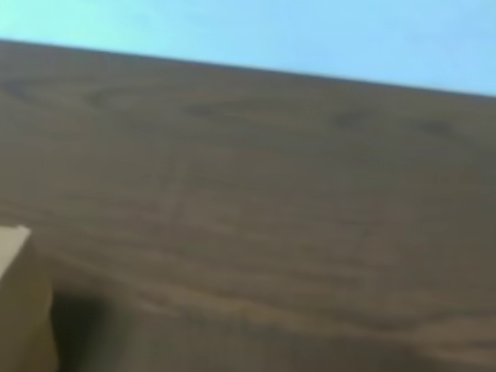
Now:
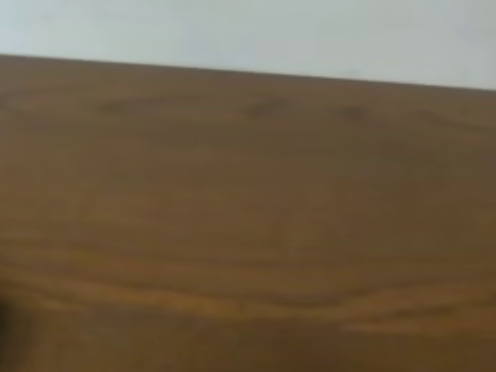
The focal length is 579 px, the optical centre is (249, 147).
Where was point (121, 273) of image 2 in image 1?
[209, 279]
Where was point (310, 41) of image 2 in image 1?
[398, 50]
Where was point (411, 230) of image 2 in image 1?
[492, 256]
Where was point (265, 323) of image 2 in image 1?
[343, 341]
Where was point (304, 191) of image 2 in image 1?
[385, 208]
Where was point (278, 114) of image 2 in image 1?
[361, 124]
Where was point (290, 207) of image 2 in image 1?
[371, 224]
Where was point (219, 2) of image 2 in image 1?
[309, 9]
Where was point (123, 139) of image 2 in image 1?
[211, 143]
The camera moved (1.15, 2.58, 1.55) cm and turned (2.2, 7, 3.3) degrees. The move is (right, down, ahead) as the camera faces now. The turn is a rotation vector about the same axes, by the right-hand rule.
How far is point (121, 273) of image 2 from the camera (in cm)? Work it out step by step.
Match in image 1: (209, 279)
Lens distortion: small
Corrected for the turn = (209, 279) rotated by (-2.2, -7, -3.3) degrees = (145, 309)
Disparity in y = 309 - 273 = 36 px
Pixels from centre = 309 - 147 = 162 px
Depth = (focal length × move down - pixels from centre × move ahead) / disparity = (579 × 2.58 - 162 × 1.55) / 36 = (1493.82 - 251.1) / 36 = 1242.72 / 36 = 34.5 cm
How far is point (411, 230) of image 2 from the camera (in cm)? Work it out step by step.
Match in image 1: (492, 256)
Lens distortion: small
Corrected for the turn = (492, 256) rotated by (-2.2, -7, -3.3) degrees = (420, 262)
Disparity in y = 262 - 230 = 32 px
Pixels from centre = 262 - 147 = 115 px
Depth = (focal length × move down - pixels from centre × move ahead) / disparity = (579 × 2.58 - 115 × 1.55) / 32 = (1493.82 - 178.25) / 32 = 1315.57 / 32 = 41.1 cm
